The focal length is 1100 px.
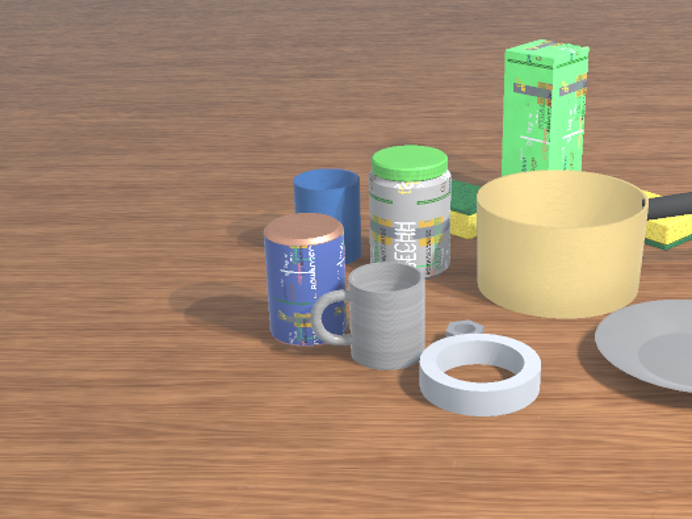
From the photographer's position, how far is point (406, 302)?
0.96 m

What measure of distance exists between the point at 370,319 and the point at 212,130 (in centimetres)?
79.5

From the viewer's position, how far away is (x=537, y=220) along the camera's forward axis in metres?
1.20

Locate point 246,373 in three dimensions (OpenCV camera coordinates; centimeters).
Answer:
(-9.0, 10.3, 98.6)

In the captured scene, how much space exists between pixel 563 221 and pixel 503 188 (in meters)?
0.08

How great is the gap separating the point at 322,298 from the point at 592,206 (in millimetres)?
361

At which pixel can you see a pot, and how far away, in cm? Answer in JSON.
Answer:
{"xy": [594, 254], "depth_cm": 103.9}

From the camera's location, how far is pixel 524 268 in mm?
1059

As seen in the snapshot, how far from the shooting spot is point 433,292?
1.13 meters

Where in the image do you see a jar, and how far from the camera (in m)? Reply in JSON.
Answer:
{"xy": [410, 208], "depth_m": 1.119}

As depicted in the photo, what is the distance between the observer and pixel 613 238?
104.0 centimetres

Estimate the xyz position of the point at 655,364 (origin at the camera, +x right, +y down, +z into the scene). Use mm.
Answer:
(275, 93, 969)

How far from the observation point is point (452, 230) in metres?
1.27

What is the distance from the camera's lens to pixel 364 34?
2.29m

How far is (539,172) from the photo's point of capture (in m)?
1.18
